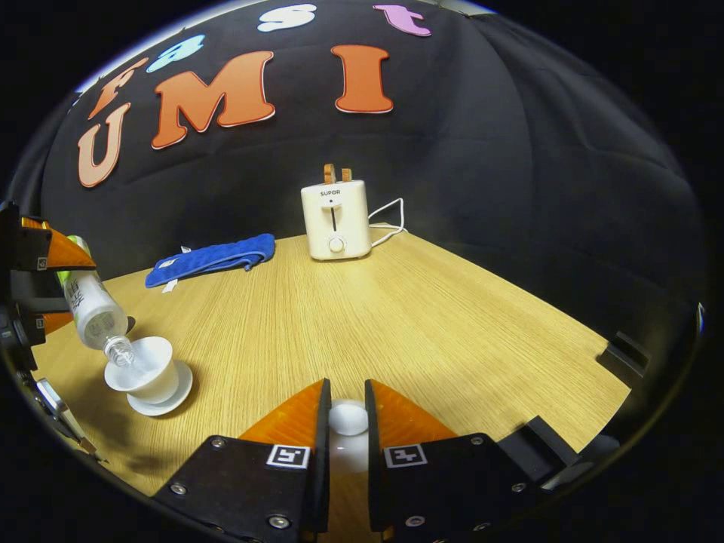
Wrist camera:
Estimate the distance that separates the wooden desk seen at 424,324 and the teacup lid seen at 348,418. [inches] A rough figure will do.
7 in or so.
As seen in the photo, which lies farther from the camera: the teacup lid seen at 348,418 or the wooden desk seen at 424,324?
That would be the wooden desk.
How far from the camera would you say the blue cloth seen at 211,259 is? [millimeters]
The blue cloth seen at 211,259 sits about 504 mm away.
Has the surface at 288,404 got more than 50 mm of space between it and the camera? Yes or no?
Yes
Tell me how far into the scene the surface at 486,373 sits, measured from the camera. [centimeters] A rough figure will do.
About 18 cm from the camera.
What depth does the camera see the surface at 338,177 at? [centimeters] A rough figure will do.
Depth: 65 cm.
